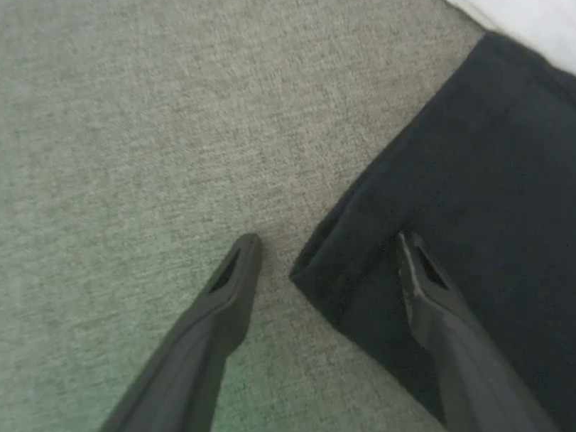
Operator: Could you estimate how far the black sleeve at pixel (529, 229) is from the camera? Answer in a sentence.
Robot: The range from the camera to the black sleeve at pixel (529, 229) is 9.8 cm.
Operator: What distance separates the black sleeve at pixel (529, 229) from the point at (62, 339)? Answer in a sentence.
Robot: The distance from the black sleeve at pixel (529, 229) to the point at (62, 339) is 14.0 cm.
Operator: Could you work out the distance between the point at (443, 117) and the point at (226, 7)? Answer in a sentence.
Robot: The point at (443, 117) and the point at (226, 7) sit about 8.6 cm from each other.
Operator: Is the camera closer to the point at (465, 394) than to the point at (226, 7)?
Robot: yes
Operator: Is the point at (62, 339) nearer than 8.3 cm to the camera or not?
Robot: no
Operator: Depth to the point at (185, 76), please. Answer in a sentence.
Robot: The point at (185, 76) is at a depth of 12.1 cm.
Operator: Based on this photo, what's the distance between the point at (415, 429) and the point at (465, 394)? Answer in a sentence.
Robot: The segment joining the point at (415, 429) and the point at (465, 394) has a length of 4.1 cm.
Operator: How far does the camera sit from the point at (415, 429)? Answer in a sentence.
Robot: The camera is separated from the point at (415, 429) by 9.2 cm.
